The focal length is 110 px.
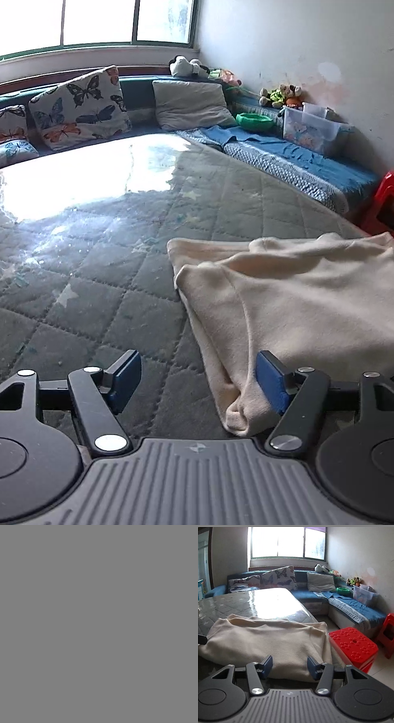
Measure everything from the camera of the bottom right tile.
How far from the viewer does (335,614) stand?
1550mm

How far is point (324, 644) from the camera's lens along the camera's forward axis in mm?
208

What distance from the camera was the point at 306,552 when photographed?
98.97 inches

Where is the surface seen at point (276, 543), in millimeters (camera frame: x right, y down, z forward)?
(-460, -2044, 2237)

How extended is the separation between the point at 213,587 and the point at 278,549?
1.763 meters

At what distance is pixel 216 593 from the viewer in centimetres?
124.8

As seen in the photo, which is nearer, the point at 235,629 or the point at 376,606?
the point at 235,629

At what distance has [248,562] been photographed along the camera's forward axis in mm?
1838

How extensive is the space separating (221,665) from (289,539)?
10.084ft

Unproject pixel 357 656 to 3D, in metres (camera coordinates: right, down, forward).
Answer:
(0.296, 0.144, 0.459)

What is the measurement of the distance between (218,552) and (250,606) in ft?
6.939

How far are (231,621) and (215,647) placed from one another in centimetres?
9.8

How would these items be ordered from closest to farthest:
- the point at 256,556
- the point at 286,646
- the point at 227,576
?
the point at 286,646 → the point at 227,576 → the point at 256,556

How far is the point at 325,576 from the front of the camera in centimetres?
203.2

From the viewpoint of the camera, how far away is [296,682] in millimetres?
152

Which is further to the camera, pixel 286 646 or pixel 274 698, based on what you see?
pixel 286 646

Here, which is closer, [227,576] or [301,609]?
[301,609]

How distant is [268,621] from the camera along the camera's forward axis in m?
0.258

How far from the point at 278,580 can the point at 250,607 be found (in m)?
1.639

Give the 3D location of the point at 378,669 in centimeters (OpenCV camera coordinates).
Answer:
(92.4, 46.3, 91.4)

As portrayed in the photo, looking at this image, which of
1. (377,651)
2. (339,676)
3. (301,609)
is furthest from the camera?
(377,651)

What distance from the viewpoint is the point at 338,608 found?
1432 millimetres

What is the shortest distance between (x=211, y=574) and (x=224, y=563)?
34.5 cm
